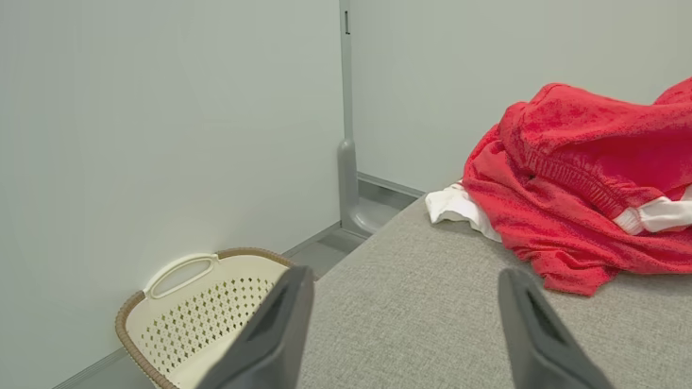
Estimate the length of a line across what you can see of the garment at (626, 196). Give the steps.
Physical size ≈ 11.4 cm
Endpoints: (619, 101), (632, 273)
Size in pixels = √((632 − 619)² + (273 − 101)²) = 172 px
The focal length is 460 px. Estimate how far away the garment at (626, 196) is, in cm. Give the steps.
Distance = focal length × physical size / size in pixels = 460 × 11.4 / 172 = 30.5 cm
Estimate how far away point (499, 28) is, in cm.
81.1
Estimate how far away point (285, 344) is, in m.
0.084
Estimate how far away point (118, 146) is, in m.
0.533
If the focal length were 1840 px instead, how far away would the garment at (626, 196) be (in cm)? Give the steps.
Distance = focal length × physical size / size in pixels = 1840 × 11.4 / 172 = 122.0 cm
